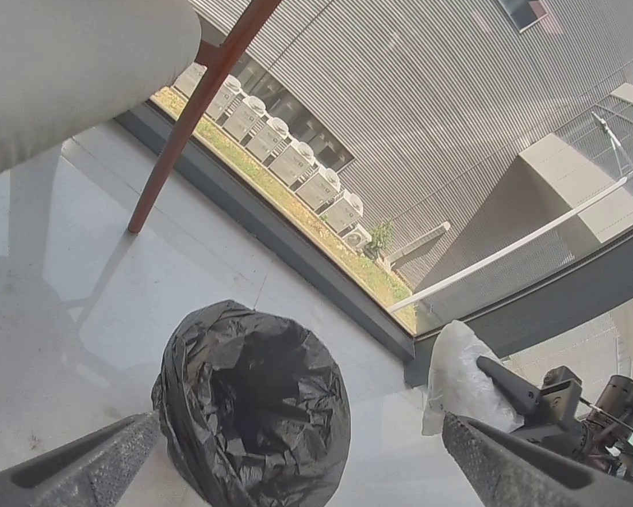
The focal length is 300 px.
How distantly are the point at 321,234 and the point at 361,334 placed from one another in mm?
353

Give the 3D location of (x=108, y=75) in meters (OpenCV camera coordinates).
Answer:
(-0.096, -0.087, 0.110)

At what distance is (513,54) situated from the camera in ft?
1.652

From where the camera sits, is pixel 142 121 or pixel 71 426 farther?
pixel 142 121

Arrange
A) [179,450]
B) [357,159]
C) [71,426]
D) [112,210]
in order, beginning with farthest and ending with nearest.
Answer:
[357,159] → [112,210] → [71,426] → [179,450]

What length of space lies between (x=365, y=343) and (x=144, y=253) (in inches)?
27.91

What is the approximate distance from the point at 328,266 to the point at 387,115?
45.1 centimetres

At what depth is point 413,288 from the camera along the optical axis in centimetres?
94.0

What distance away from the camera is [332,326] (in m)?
0.855

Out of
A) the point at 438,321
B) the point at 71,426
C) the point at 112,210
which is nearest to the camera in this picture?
the point at 71,426

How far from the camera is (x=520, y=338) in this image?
0.793 metres

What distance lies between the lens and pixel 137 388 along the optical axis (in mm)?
396

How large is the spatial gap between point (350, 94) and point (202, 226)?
451 mm

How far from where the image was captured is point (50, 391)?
0.974ft

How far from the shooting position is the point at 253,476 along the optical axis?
223 mm

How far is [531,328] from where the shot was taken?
782 millimetres

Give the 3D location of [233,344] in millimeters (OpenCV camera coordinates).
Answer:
(-89, 97, 302)

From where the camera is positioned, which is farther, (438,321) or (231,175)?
(438,321)

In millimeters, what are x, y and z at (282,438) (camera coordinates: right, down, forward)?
(-33, 191, 274)

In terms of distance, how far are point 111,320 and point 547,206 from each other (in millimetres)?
1028

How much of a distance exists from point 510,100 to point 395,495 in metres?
1.043

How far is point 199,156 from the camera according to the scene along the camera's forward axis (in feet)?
2.312

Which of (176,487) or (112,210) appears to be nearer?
(176,487)
